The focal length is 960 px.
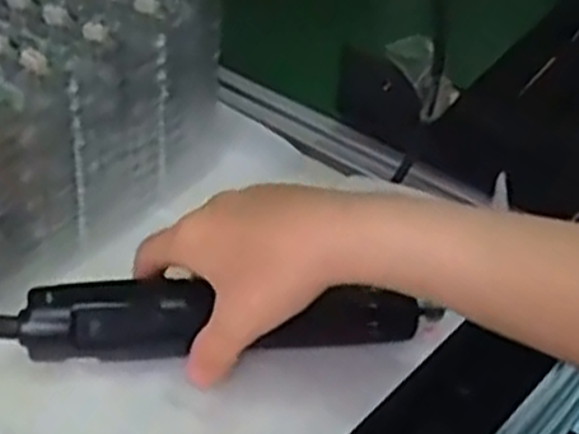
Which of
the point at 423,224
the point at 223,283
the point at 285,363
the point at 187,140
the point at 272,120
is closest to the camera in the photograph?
the point at 423,224

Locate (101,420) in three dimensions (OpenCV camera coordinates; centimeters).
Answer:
(-8.8, 9.5, 44.4)

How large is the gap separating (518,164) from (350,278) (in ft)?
0.78

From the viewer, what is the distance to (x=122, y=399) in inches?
18.00

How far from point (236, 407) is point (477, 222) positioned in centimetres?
15.3

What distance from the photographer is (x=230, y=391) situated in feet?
1.52

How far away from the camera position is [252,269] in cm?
42.7

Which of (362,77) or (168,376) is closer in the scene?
(168,376)

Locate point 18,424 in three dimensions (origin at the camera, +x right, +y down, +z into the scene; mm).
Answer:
(-124, 95, 433)

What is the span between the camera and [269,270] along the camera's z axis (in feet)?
1.39

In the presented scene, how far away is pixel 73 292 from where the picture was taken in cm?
46.1

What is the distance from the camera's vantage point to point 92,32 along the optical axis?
20.30 inches

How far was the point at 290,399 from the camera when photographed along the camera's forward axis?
469 mm

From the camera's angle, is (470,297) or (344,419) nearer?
(470,297)

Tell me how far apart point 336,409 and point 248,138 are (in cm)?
23.2

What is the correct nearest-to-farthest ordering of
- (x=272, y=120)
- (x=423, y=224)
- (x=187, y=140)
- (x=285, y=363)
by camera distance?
(x=423, y=224)
(x=285, y=363)
(x=187, y=140)
(x=272, y=120)

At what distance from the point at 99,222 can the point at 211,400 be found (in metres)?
0.13

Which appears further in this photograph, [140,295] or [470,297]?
[140,295]

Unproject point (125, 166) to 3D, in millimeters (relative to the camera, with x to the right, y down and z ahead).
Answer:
(-95, -29, 543)

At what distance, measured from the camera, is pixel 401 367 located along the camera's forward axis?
49.2cm

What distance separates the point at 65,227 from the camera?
0.52m

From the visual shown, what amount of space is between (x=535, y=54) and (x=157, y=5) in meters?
0.58

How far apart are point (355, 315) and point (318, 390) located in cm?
4.4
